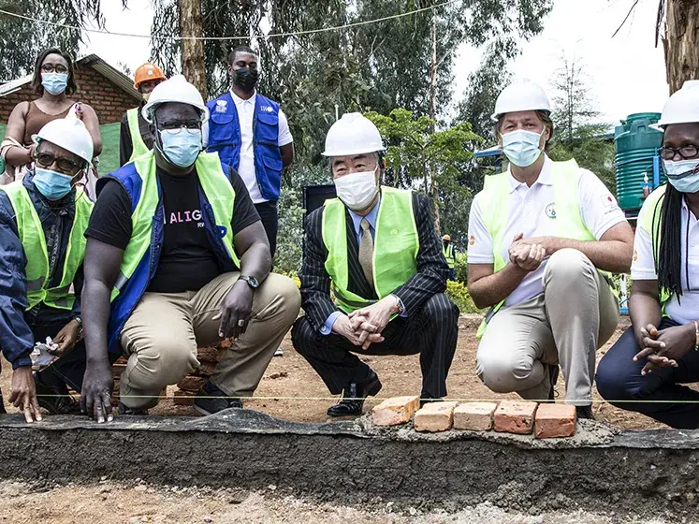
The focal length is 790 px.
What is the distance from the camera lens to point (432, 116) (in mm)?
25296

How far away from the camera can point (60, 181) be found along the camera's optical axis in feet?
11.3

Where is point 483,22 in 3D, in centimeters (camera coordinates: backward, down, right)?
(-2646, -811, 454)

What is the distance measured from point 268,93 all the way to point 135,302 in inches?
503

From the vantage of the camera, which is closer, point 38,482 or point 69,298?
point 38,482

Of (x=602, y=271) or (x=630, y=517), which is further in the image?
(x=602, y=271)

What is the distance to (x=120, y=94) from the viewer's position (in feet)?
61.4

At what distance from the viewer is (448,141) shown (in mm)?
17668

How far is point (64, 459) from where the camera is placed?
9.78ft

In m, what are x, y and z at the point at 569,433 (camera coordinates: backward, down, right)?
(-2.43, 0.54, 0.69)

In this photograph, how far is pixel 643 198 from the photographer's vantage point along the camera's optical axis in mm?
7731

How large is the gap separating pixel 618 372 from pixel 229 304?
1607 millimetres

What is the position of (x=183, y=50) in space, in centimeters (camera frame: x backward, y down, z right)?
(-794, -210, -165)

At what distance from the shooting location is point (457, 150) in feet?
57.9

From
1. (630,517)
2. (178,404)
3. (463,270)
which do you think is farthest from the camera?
(463,270)

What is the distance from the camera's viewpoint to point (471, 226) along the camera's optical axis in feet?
11.4

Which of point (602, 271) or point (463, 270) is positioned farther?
point (463, 270)

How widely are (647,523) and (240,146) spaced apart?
3.67 metres

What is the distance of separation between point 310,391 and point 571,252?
92.0 inches

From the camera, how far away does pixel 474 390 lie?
4.72 m

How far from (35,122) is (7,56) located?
2580cm

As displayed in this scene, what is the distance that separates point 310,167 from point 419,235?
21872 mm

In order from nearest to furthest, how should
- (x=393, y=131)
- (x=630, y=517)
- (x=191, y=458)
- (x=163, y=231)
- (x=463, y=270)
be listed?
(x=630, y=517)
(x=191, y=458)
(x=163, y=231)
(x=463, y=270)
(x=393, y=131)
